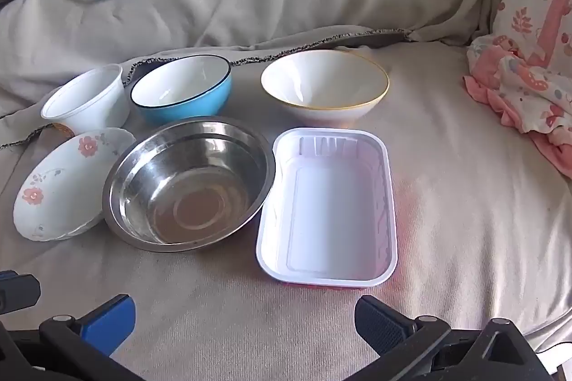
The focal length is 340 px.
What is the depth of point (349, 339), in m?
0.258
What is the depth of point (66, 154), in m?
0.431
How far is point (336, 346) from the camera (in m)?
0.257
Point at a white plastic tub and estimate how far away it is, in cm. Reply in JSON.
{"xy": [328, 215], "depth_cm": 32.6}
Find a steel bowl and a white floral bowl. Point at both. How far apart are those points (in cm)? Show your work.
Steel bowl: pixel (185, 187), depth ≈ 37.8 cm
White floral bowl: pixel (57, 203), depth ≈ 40.0 cm
Offset across the image ≈ 18.3 cm
Depth offset = 40.0 - 37.8 = 2.2 cm
Total distance = √(offset across the image² + depth offset²) = √(18.3² + 2.2²) = 18.4 cm
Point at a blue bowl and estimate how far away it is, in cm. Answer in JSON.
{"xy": [193, 85], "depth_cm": 45.9}
